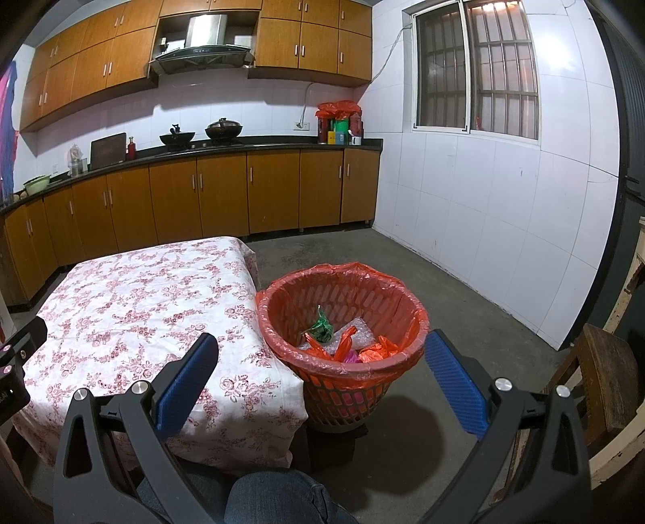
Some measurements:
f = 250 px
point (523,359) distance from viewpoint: 82 cm
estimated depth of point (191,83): 161 cm
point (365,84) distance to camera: 201 cm
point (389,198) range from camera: 208 cm
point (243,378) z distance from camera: 26 cm
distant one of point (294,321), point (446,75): point (446,75)
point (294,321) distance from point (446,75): 211 cm
